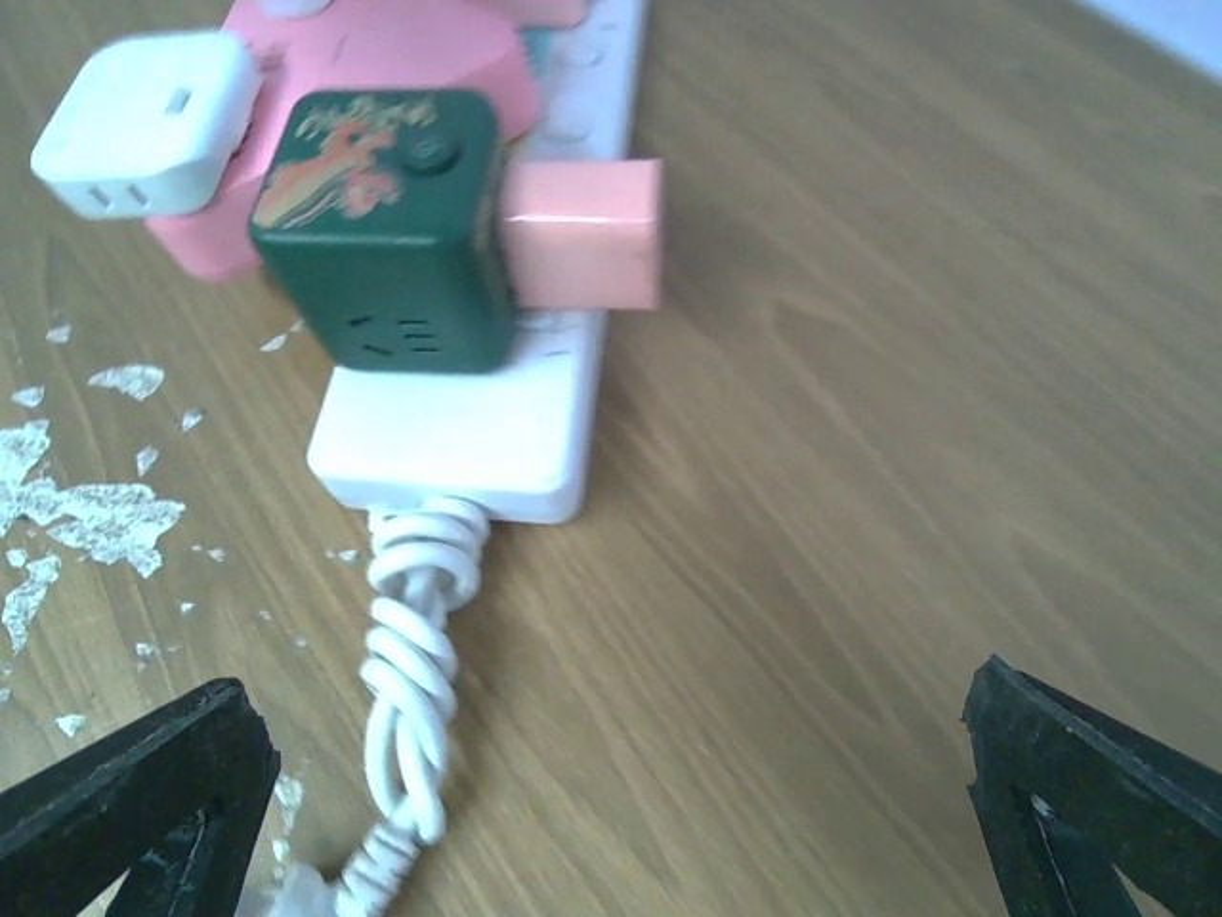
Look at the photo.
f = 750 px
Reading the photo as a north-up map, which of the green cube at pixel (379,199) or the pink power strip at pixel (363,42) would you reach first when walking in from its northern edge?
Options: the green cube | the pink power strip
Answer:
the pink power strip
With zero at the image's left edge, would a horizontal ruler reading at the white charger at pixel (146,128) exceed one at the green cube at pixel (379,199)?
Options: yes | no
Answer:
no
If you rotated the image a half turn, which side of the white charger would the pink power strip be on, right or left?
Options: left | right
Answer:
left
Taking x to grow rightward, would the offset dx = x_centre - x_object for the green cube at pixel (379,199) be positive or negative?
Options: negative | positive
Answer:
positive
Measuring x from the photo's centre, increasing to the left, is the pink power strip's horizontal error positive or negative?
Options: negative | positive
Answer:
positive
